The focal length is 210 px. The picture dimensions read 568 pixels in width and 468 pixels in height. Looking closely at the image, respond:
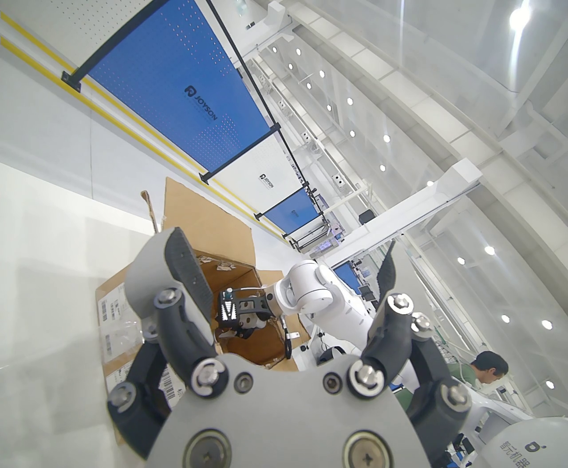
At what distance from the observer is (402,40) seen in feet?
15.027

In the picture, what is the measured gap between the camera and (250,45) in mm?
6065

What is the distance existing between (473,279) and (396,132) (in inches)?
178.68

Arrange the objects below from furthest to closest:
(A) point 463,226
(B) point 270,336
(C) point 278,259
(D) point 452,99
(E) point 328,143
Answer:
(E) point 328,143 → (A) point 463,226 → (D) point 452,99 → (C) point 278,259 → (B) point 270,336

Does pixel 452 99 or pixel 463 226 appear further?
pixel 463 226

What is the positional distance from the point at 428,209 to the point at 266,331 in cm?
530.4

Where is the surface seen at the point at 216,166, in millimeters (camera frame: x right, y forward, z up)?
(-860, 2550, 821)

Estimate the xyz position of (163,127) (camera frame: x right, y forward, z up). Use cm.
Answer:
(-116.4, 194.0, 101.0)

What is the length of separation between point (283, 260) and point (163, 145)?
260.7cm

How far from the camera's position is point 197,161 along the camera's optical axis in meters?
2.382

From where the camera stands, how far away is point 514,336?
4.931 m

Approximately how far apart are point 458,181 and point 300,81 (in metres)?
5.603

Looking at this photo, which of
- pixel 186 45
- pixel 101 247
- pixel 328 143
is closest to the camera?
pixel 101 247

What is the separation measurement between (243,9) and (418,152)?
6.128m

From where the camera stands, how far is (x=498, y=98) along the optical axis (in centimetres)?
372.1

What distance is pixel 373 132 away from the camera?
6081 mm

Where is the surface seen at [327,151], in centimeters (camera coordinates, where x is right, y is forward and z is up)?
(130.5, 682.1, 267.1)

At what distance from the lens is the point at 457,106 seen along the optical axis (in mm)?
4395

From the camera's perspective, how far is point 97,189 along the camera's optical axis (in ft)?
3.966

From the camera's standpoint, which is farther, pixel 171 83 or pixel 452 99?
pixel 452 99

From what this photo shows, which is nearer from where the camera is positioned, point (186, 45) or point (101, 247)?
point (101, 247)

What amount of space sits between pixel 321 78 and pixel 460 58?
388.6 cm

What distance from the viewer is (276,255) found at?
3.808 m
